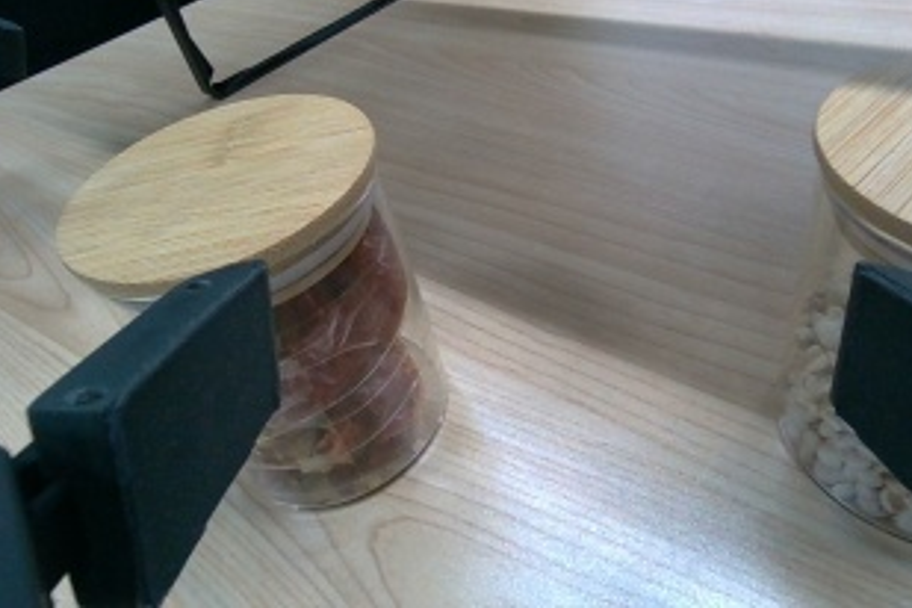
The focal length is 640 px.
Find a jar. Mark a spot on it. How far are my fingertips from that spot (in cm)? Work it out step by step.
Where the fingertips would meet: at (547, 302), depth ≈ 11.2 cm
Jar: at (243, 187), depth ≈ 13.1 cm
Forward = object depth − fingertip depth = 13.1 − 11.2 = 1.9 cm
Right of the fingertips ≈ -6.0 cm
Down from the fingertips ≈ -2.2 cm
Straight-line distance = √(forward² + right² + down²) = √(1.9² + (-6.0)² + (-2.2)²) = 6.7 cm
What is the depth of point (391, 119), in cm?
32.4
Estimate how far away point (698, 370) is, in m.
0.180
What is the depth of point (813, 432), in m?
0.144
